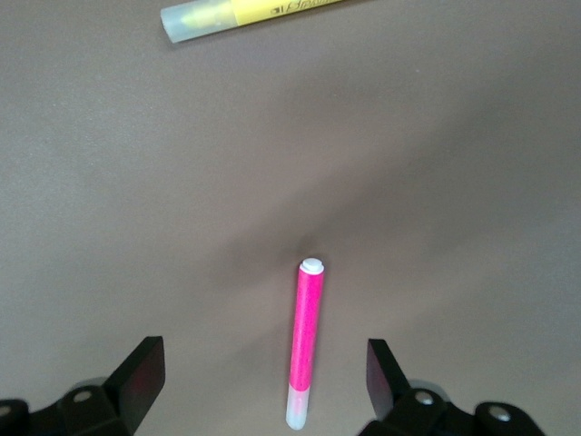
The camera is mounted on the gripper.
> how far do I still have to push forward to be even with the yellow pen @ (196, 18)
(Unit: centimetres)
Around 3.4 centimetres forward.
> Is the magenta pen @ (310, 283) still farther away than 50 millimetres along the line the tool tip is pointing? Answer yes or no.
Yes
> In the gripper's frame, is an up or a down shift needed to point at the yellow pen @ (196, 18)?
Move up.
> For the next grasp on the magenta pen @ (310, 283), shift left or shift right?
I'd say right.
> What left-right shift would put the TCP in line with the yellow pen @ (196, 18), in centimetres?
Something like 3.8 centimetres to the left.
